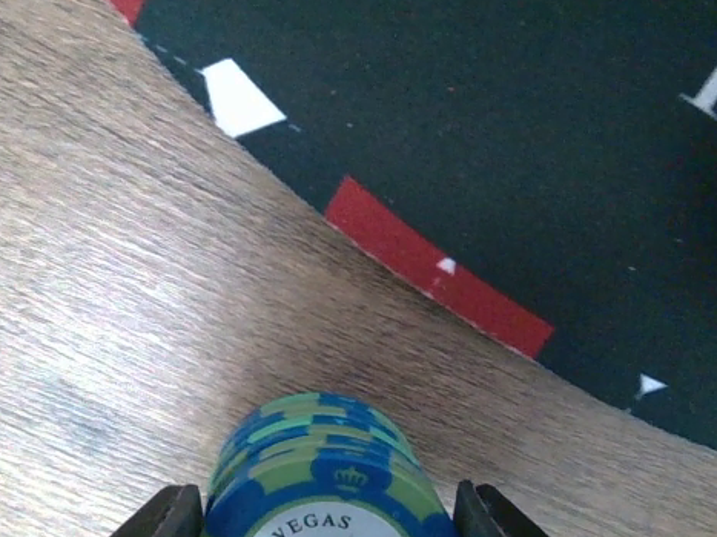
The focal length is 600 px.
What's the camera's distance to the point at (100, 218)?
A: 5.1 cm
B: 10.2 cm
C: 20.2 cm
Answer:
B
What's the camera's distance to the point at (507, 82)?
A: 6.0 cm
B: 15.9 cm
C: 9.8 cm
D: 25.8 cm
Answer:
C
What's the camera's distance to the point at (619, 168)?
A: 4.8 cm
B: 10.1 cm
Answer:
B
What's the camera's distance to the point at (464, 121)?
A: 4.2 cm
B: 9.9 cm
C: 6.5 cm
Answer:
B
